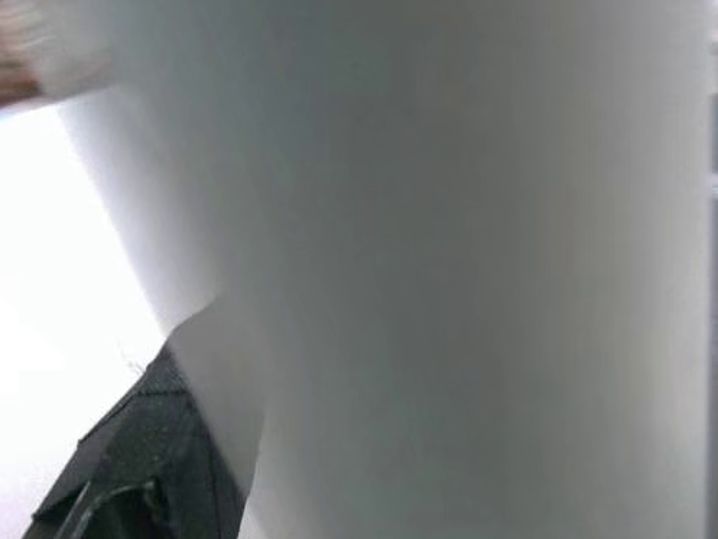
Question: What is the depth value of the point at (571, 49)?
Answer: 2.4 inches

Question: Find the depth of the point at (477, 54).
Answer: 2.3 inches

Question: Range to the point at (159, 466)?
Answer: 2.6 inches

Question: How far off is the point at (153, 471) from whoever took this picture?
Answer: 2.6 inches

